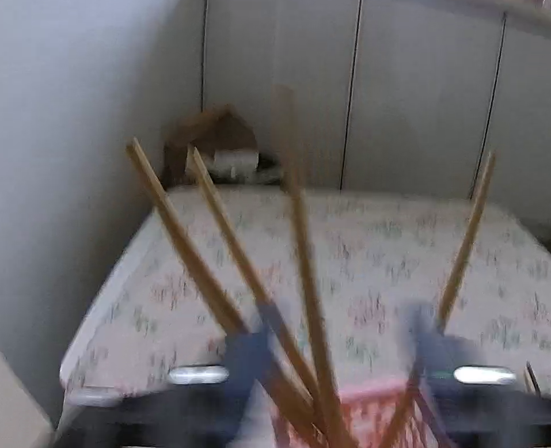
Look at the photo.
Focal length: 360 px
If you stretched a string from pixel (185, 439) straight to pixel (409, 258), how long would it be (m)? No need to be exact. -> Roughly 0.40m
Estimate the extra distance from the camera to pixel (409, 258) compared with pixel (375, 306). (in m) No need to be exact. -> Roughly 0.07m
If I'm looking through this camera, how far away is pixel (531, 44) (m)? No need to be exact. -> Roughly 0.70m
Would you say pixel (454, 35) sits under 1m away from the camera? Write 1 for yes and 0 for no. -> 1
Measure pixel (454, 35) to pixel (375, 306), straight line. (in m) No need to be exact. -> Roughly 0.78m
What is the depth value of pixel (407, 0) (m)? No need to be exact. -> Roughly 0.72m
So how far away from us is pixel (185, 439) in this picture (m)? No need to be exact. -> Roughly 0.06m
Please estimate how far pixel (372, 234) lies from pixel (407, 0). (in m) No need to be exact. -> Roughly 0.66m
